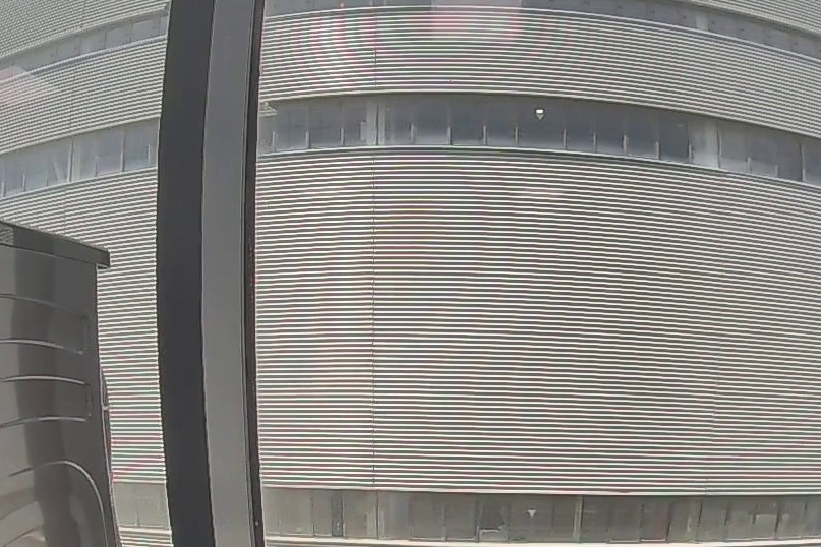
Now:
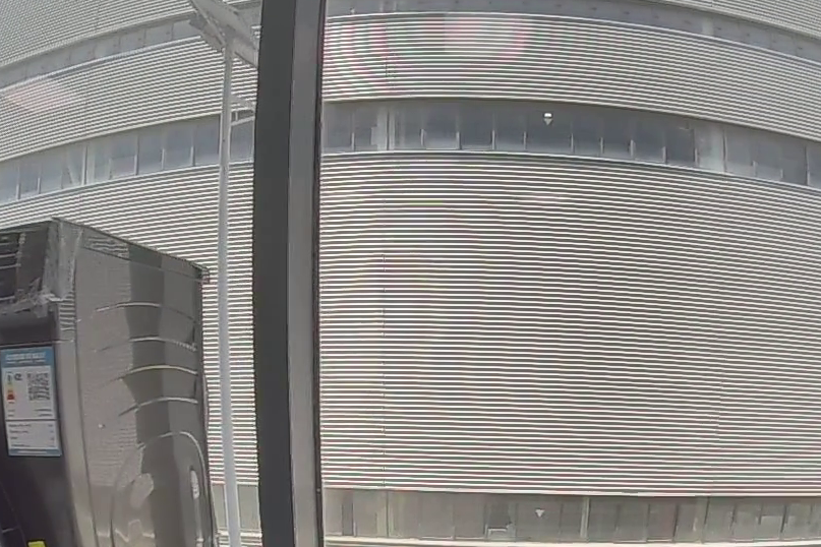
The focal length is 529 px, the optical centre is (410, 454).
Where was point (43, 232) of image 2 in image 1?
out of view
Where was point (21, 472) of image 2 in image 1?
out of view
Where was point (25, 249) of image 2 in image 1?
out of view
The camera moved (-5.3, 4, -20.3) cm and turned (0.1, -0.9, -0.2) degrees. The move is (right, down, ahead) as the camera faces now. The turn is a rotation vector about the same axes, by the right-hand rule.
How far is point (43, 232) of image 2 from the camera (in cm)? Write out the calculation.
Same point in image 1: out of view, so can't triangulate
Estimated depth ≈ 42.6 cm
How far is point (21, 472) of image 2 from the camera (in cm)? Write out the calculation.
Same point in image 1: out of view, so can't triangulate
Estimated depth ≈ 47.2 cm
